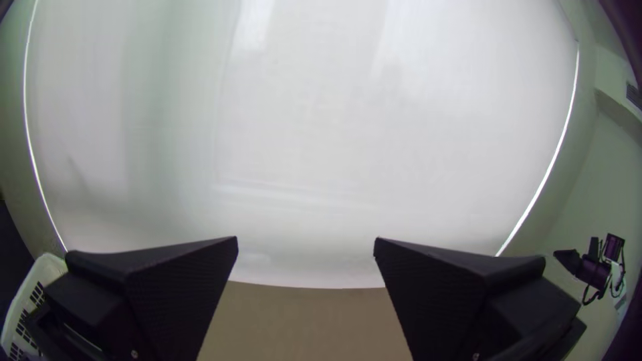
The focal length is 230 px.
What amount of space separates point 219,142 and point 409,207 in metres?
0.460

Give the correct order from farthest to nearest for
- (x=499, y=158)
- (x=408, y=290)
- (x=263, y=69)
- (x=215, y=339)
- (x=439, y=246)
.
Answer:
(x=439, y=246), (x=499, y=158), (x=215, y=339), (x=263, y=69), (x=408, y=290)

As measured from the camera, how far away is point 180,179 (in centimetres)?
41.5

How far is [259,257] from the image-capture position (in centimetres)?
55.2

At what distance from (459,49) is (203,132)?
0.536 m

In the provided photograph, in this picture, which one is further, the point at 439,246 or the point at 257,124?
the point at 439,246

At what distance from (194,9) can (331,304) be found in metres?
0.697

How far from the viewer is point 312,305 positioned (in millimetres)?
525

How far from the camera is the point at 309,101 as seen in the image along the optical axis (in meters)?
0.375

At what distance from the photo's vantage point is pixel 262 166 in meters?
0.427

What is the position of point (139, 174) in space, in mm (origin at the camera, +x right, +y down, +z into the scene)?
(-347, -21, 395)

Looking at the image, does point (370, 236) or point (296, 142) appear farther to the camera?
point (370, 236)

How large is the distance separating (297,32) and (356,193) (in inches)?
13.37

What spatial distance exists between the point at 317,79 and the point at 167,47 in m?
0.267

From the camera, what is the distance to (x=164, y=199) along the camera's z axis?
17.08 inches

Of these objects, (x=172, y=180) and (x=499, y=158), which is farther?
(x=499, y=158)

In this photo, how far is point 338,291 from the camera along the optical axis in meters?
0.580

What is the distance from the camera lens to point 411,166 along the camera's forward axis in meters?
0.472

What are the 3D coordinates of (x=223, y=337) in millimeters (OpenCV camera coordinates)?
(-173, 327, 392)

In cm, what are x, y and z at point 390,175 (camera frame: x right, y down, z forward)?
(18.6, -2.0, 47.6)

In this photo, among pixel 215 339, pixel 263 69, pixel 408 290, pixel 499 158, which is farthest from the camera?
pixel 499 158

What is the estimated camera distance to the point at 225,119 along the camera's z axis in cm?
37.0

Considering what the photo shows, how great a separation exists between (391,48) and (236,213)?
448 millimetres
